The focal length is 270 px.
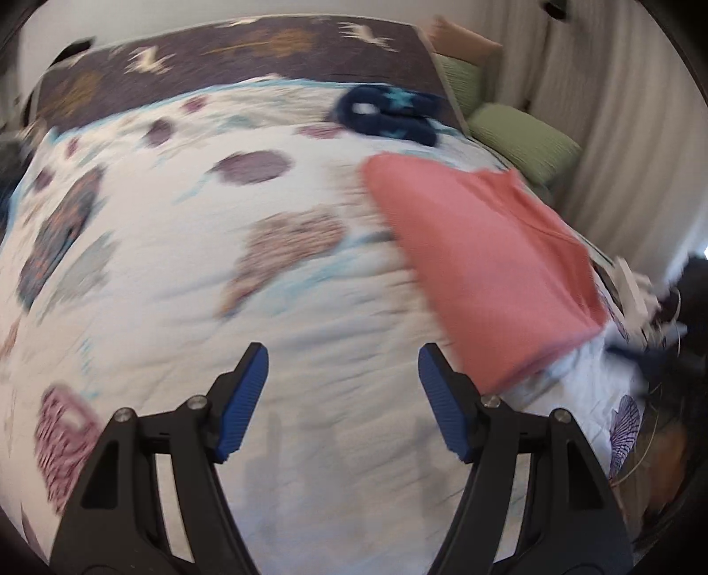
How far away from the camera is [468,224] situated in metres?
0.204

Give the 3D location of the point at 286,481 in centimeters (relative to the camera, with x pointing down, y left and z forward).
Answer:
(9.5, 2.6, 10.0)

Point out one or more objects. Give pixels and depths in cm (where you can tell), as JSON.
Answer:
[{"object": "dark patterned band", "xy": [221, 58]}, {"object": "bed", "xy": [310, 345], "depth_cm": 15.4}, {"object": "dark blue garment", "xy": [385, 115], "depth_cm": 43.1}, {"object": "pink garment", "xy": [487, 266], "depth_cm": 17.5}]

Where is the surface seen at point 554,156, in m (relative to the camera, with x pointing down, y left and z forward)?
(-0.459, -0.788, 0.700)

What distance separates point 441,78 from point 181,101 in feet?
3.469

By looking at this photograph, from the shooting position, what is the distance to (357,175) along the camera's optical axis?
31.6cm

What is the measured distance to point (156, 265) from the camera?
185 millimetres

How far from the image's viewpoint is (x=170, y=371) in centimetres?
13.0

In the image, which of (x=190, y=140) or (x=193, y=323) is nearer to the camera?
(x=193, y=323)

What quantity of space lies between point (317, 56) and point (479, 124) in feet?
2.536

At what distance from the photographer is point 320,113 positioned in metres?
0.709

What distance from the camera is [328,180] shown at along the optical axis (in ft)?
0.975

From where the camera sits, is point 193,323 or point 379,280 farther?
point 379,280

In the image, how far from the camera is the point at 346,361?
0.492 feet

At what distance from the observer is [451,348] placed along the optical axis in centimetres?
16.0

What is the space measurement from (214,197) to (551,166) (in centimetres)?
107.1

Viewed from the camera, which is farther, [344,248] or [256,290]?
[344,248]

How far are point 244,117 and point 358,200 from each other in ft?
1.973
